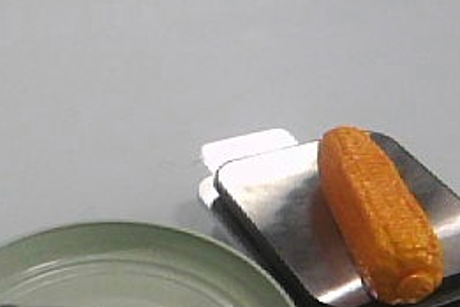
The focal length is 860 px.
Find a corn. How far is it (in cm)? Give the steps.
Position in the image: (388, 233)
Edges: (340, 232), (413, 196)
Size in the image = sqrt((413 - 340)^2 + (232 - 196)^2) = 81 px
True size: about 4.4 cm
Distance from the camera = focal length * true size / size in the image = 860 * 4.4 / 81 = 46.7 cm
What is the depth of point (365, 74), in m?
0.736
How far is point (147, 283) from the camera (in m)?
0.492
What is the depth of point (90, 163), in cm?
59.7
